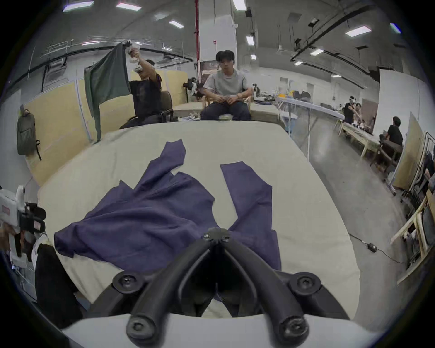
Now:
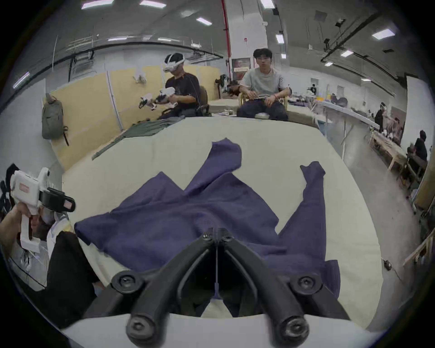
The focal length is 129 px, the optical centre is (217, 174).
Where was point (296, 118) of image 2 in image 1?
[260, 117]
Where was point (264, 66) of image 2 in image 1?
[227, 68]
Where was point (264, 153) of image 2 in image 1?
[217, 154]
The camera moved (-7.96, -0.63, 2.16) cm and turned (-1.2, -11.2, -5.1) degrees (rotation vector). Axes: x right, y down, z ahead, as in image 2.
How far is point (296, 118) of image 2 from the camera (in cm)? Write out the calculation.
Match in image 1: (260, 117)
Lens distortion: too large to triangulate
Estimated depth ≈ 138.2 cm
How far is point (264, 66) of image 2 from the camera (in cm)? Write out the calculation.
Match in image 1: (227, 68)
Lens distortion: too large to triangulate
Estimated depth ≈ 100.8 cm
